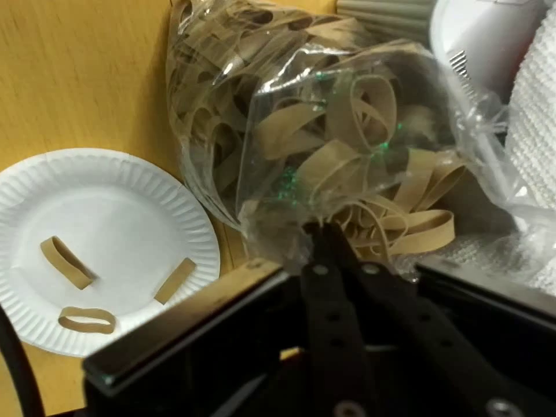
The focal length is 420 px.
Tell me how far into the scene the spot at pixel (81, 315) sits, measured from the camera. Answer: roughly 0.405 m
Give the 3D distance separating the spot at pixel (81, 315) and the spot at pixel (525, 259). Answer: roughly 0.374 m
camera to the spot at pixel (131, 124) distance pls Answer: roughly 0.337 m
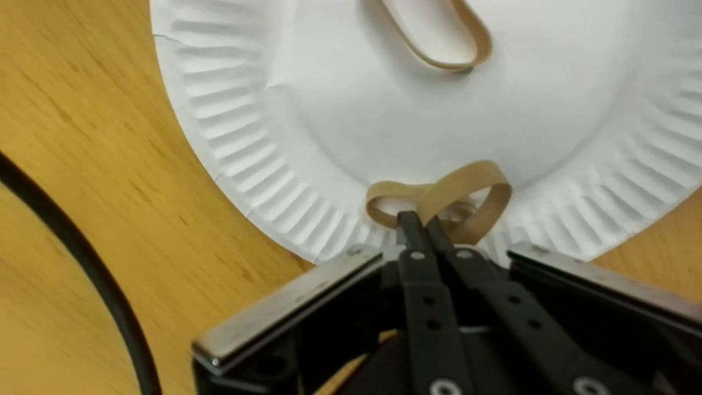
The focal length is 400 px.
Tell me how far into the scene the spot at pixel (58, 79) sits, measured from the camera. Answer: roughly 0.176 m
Give the 3D distance separating the white paper plate seen at (351, 127) and the spot at pixel (681, 67). Answer: roughly 0.130 m
camera to the spot at pixel (43, 122) distance pls Answer: roughly 0.185 m
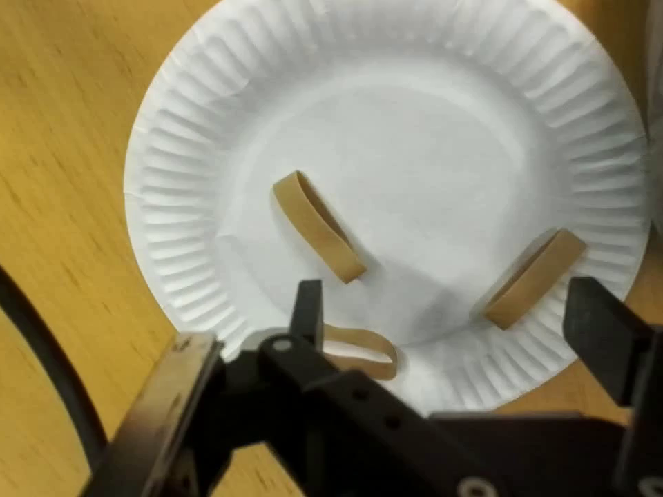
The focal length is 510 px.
Tell me how far into the scene the paper plate seen at (414, 131) sits, measured from the camera. Answer: roughly 0.214 m
Give the 3D distance separating the spot at pixel (63, 57) and the paper plate seen at (414, 131). Answer: roughly 0.152 m
camera to the spot at pixel (63, 57) distance pls Answer: roughly 0.221 m
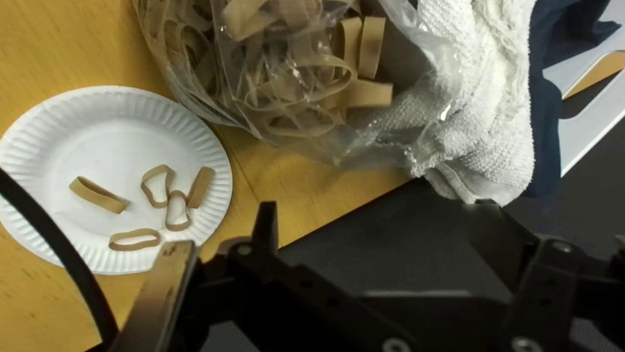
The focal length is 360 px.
Tell me how far into the scene the white paper plate seen at (112, 142) sits, measured from the camera. Answer: roughly 0.364 m
Give the 3D distance separating the white paper plate seen at (112, 142) and the bag seen at (293, 93). Answer: roughly 0.232 m
camera to the bag seen at (293, 93) distance pls Answer: roughly 0.233 m
